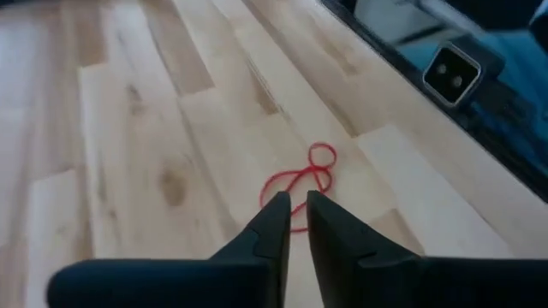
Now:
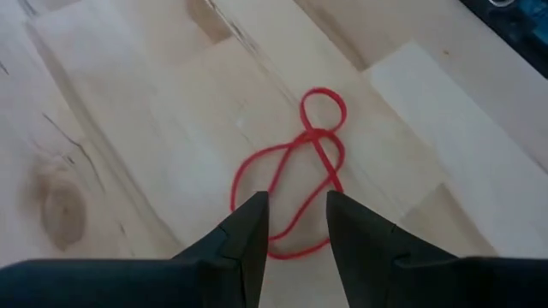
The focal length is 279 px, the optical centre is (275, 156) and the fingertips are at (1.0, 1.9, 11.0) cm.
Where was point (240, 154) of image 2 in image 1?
[270, 173]
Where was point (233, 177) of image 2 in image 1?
[264, 185]
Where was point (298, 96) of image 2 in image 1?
[308, 146]
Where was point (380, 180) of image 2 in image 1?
[352, 199]
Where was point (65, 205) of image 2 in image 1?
[177, 187]
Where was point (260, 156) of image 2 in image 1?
[281, 176]
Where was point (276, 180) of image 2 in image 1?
[288, 191]
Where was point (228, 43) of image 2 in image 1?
[275, 115]
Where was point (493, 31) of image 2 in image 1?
[454, 121]
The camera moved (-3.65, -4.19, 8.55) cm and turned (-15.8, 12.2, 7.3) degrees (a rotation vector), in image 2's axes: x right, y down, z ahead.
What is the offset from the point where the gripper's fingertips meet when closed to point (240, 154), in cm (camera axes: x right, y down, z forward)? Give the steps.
Match in image 1: (270, 173)
Lens distortion: small
With the camera's turn undone = (270, 173) rotated by (15.8, -12.2, -7.3) degrees = (206, 99)
Disparity in y = 99 - 154 = -55 px
Pixels from centre = 99 - 156 = -57 px
Depth = (focal length * move down - pixels from centre * move ahead) / disparity = (279 * (-4.19) - (-57) * 8.55) / (-55) = (-1169.01 - (-487.35)) / (-55) = -681.66 / (-55) = 12.4 cm
Right of the camera = (x - centre x) * depth / focal length = (240 - 275) * 12.4 / 279 = -1.6 cm
Down from the camera = (y - centre y) * depth / focal length = (154 - 156) * 12.4 / 279 = -0.1 cm
Offset = (right, down, depth) - fingertips = (-1.6, -0.1, 12.4) - (1.0, 1.9, 11.0) = (-2.6, -2.0, 1.4) cm
Would closing now pinch that exact spot? no
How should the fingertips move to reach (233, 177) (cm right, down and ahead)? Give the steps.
Match in image 1: (264, 185)
Lens distortion: small
With the camera's turn undone = (264, 185) rotated by (15.8, -12.2, -7.3) degrees = (201, 112)
Disparity in y = 112 - 177 = -65 px
Pixels from centre = 112 - 156 = -44 px
Depth = (focal length * move down - pixels from centre * move ahead) / disparity = (279 * (-4.19) - (-44) * 8.55) / (-65) = (-1169.01 - (-376.2)) / (-65) = -792.81 / (-65) = 12.2 cm
Right of the camera = (x - centre x) * depth / focal length = (233 - 275) * 12.2 / 279 = -1.8 cm
Down from the camera = (y - centre y) * depth / focal length = (177 - 156) * 12.2 / 279 = 0.9 cm
Offset = (right, down, depth) - fingertips = (-1.8, 0.9, 12.2) - (1.0, 1.9, 11.0) = (-2.8, -1.0, 1.2) cm
Would closing now pinch that exact spot? maybe
